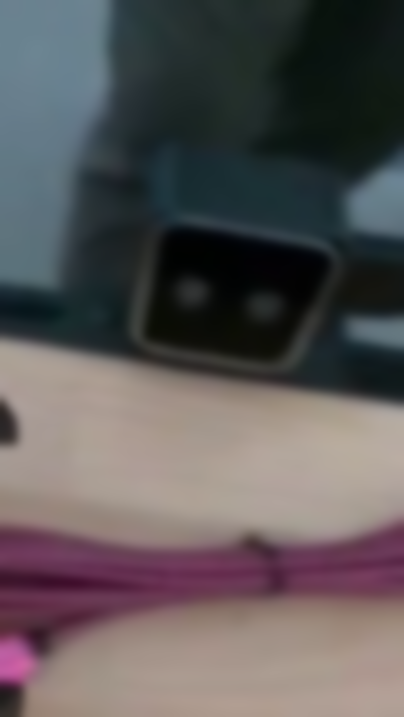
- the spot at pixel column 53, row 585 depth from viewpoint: 15 centimetres
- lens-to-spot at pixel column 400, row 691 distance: 16 centimetres
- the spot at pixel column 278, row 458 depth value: 19 centimetres
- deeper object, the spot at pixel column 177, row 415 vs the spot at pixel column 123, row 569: the spot at pixel column 177, row 415
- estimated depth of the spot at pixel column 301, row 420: 19 centimetres
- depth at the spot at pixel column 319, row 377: 20 centimetres
